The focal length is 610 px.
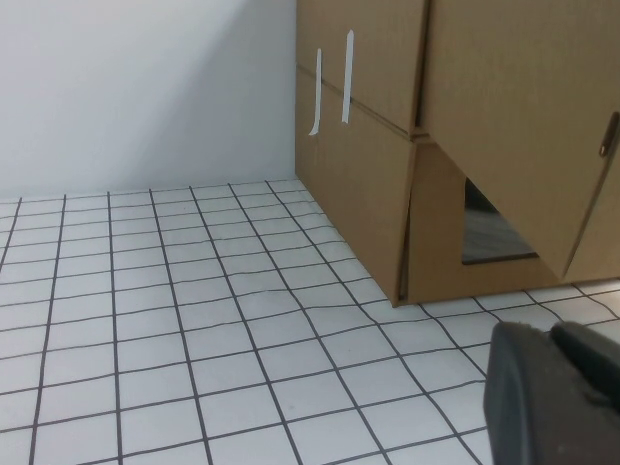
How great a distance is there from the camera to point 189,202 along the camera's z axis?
0.681 metres

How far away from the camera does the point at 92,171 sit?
2.266ft

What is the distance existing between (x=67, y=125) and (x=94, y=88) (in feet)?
0.166

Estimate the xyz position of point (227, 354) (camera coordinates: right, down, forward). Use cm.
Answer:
(-5.6, 8.4, 41.7)

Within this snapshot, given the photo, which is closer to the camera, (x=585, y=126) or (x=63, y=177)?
(x=585, y=126)

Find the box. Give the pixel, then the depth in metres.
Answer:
[492,112], 0.320 metres

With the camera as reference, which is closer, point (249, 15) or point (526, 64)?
point (526, 64)

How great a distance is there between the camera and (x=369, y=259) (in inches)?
20.28

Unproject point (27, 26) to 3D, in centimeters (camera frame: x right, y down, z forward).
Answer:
(-28.0, -20.4, 61.1)

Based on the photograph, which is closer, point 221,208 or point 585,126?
point 585,126

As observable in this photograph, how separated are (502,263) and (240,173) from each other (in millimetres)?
360

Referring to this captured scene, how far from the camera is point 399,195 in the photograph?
441mm

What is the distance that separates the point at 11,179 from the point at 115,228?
0.505 feet

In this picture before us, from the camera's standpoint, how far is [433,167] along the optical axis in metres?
0.427

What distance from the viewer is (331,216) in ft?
2.015

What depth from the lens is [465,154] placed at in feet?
1.161

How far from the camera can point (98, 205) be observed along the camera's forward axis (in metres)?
0.672

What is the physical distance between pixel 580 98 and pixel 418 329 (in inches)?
9.07

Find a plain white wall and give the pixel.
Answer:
(143, 82)
